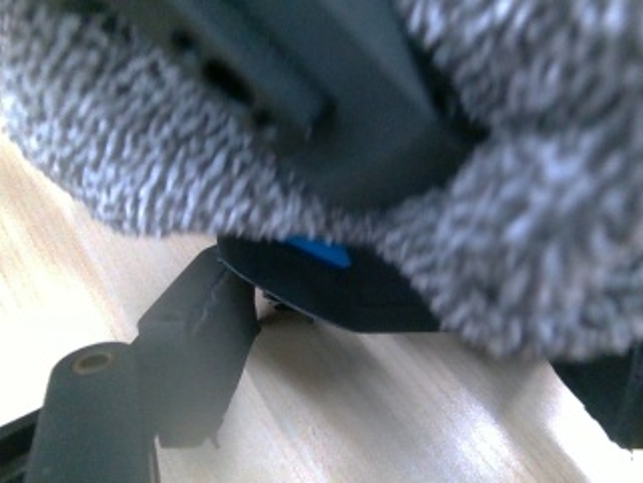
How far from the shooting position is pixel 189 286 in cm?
8.3

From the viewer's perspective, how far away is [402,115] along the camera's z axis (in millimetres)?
40

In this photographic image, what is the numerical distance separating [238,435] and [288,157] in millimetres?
71

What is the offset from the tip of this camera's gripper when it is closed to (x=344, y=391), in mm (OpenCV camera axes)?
(-12, 28, -13)

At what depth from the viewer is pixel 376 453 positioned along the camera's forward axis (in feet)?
0.301

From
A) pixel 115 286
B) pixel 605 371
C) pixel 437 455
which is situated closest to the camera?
pixel 605 371

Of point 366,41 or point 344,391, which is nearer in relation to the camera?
point 366,41

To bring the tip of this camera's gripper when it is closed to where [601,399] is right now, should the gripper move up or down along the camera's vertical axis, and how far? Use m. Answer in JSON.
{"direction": "down", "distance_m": 0.019}

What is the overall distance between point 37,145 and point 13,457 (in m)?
0.045

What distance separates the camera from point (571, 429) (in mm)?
90

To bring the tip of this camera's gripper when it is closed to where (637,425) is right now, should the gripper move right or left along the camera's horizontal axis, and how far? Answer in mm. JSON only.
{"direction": "right", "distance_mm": 30}

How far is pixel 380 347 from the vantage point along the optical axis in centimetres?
10.3

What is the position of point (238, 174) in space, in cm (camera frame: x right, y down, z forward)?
(-1.0, -0.8, 5.5)

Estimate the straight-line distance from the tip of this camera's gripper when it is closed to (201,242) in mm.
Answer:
51

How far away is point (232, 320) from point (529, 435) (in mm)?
67

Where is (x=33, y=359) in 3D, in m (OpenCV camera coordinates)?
(-0.069, 0.028, 0.110)

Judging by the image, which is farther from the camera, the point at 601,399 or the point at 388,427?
the point at 388,427

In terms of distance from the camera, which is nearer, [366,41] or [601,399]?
[366,41]

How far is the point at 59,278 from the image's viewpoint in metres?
0.121

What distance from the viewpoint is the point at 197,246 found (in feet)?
0.399

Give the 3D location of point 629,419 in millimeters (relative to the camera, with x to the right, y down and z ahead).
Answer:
(46, 26, 61)

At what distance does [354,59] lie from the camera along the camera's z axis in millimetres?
38

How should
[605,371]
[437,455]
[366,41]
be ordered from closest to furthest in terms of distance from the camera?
[366,41]
[605,371]
[437,455]

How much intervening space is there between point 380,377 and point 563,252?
7.2 cm

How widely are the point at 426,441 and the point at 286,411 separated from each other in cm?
3.1

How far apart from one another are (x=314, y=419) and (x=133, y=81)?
0.247 ft

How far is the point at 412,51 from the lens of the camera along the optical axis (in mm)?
38
